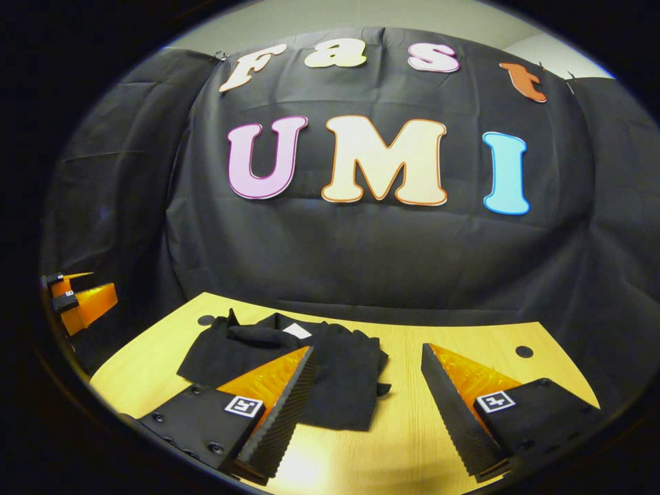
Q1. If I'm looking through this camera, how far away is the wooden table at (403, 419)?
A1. 22.2 cm

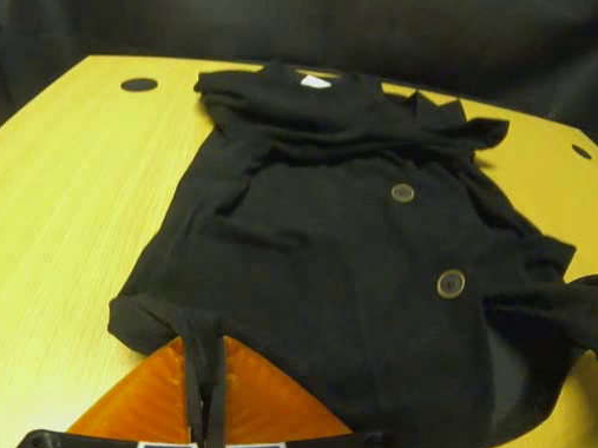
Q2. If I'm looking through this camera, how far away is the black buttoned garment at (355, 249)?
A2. 27.4 cm

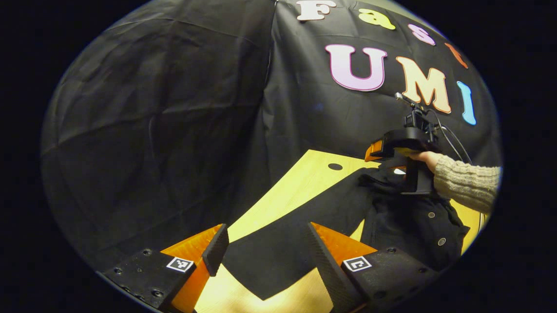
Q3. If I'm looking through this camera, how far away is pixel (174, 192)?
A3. 38.3 cm

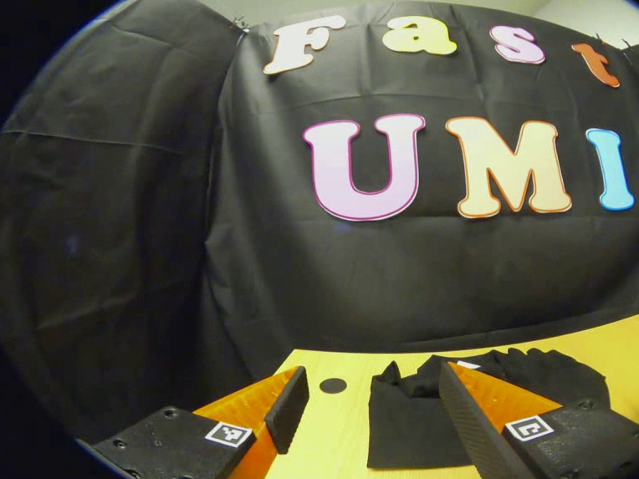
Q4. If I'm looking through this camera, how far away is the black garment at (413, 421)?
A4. 29.9 cm

